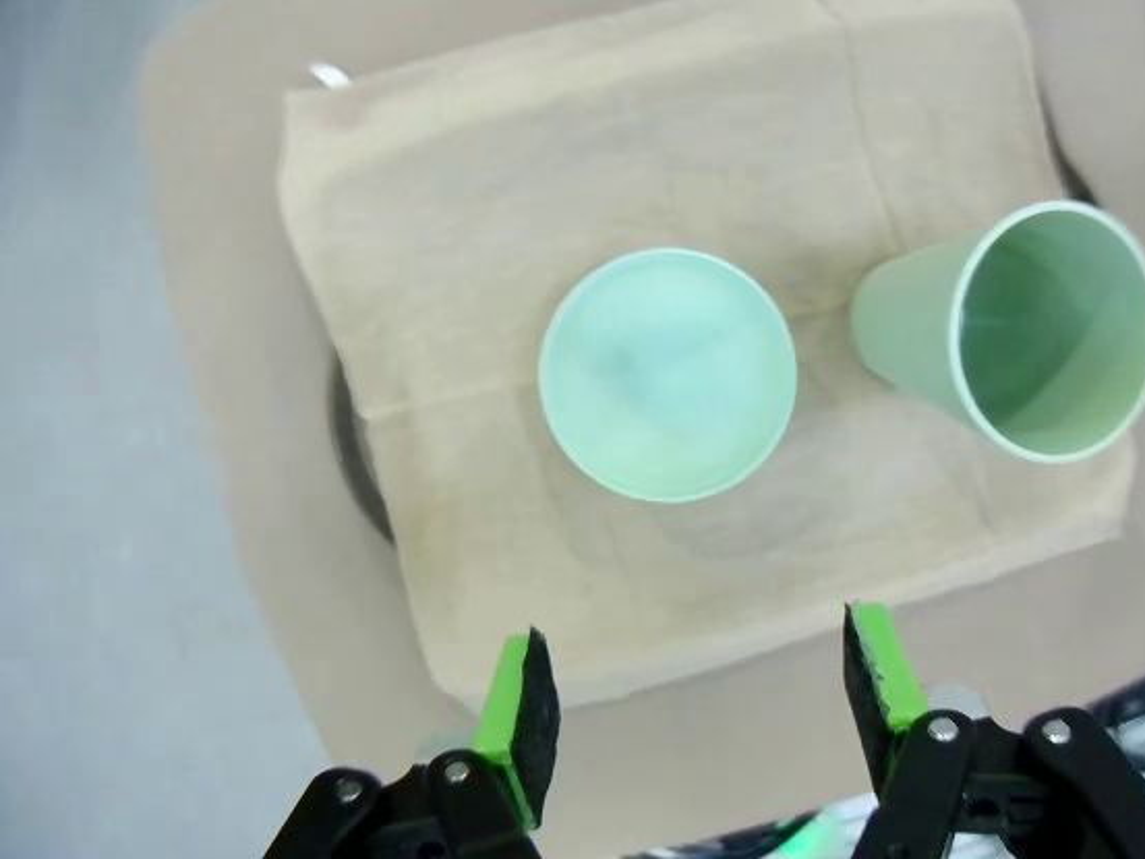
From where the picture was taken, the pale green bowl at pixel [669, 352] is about 15.0in away.
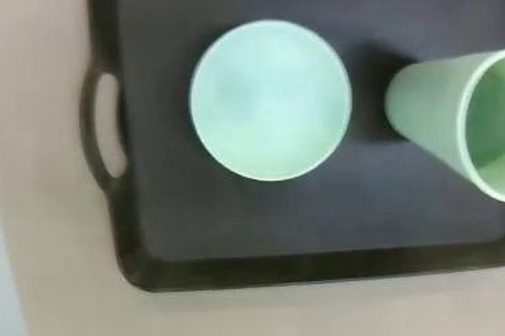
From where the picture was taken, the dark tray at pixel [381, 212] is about 17.8in away.
